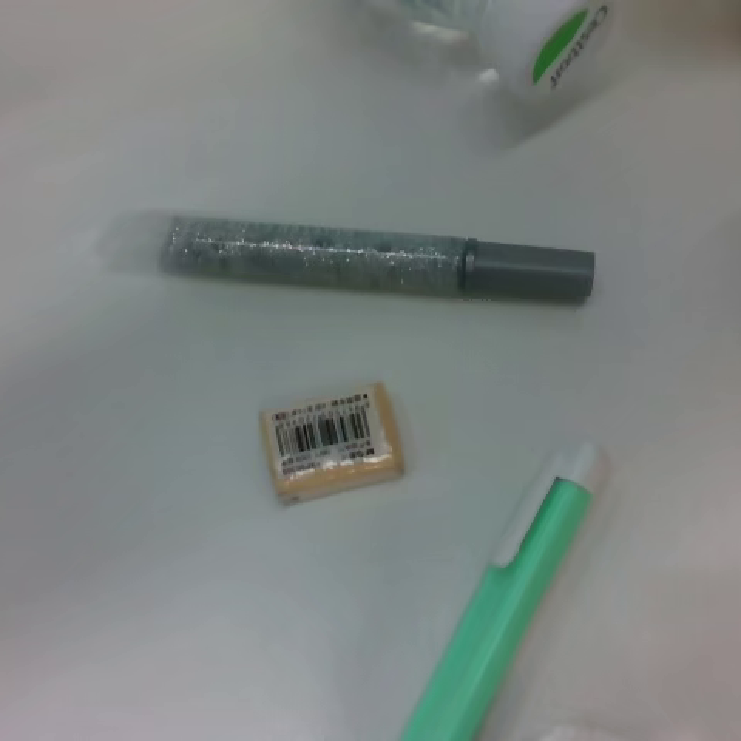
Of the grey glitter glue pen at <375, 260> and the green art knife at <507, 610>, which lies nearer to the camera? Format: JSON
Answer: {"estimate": "green art knife"}
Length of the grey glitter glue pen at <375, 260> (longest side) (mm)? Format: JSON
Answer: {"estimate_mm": 131}
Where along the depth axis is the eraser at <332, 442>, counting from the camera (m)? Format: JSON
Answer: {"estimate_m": 0.220}
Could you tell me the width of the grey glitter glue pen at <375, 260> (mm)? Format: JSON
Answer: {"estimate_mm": 16}
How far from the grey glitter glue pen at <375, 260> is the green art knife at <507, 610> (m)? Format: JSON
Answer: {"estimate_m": 0.092}
